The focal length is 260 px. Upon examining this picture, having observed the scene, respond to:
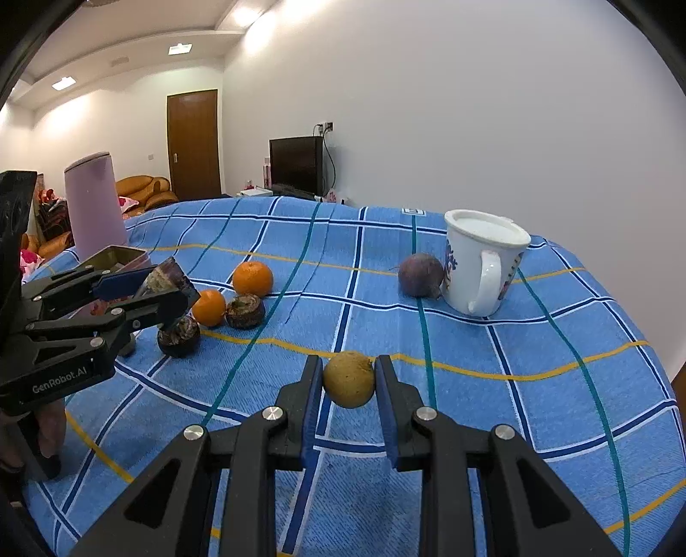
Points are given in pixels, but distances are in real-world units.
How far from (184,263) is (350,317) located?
0.901 feet

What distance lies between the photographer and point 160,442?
0.405 ft

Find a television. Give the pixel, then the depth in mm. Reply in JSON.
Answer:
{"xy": [296, 165], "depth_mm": 1832}

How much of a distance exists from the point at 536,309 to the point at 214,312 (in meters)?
0.34

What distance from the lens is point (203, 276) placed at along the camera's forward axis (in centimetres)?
31.2

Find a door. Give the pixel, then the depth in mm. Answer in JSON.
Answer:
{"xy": [193, 144], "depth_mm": 3202}

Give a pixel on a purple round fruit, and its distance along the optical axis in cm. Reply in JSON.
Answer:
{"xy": [420, 274], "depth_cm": 26.8}

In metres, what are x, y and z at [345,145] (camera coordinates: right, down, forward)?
(-0.002, -0.999, 1.562)

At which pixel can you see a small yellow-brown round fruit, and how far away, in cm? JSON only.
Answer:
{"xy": [348, 379], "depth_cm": 10.7}

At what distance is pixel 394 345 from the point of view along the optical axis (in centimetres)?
21.8

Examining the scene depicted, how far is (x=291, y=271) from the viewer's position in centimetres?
32.8

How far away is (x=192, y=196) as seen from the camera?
3.61 meters

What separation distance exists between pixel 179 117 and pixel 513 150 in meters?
4.44

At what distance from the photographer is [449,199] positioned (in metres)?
1.17

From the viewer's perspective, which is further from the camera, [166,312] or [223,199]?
[223,199]

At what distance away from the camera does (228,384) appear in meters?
0.18

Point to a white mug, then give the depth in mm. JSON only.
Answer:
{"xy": [482, 262], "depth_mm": 213}

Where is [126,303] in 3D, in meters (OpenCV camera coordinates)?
(-0.119, 0.004, 0.107)

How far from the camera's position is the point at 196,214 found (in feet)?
1.38

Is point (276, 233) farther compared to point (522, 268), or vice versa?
point (276, 233)

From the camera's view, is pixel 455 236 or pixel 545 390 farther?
pixel 455 236

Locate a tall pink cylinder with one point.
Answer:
(94, 206)

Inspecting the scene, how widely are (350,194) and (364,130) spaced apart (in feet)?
1.50
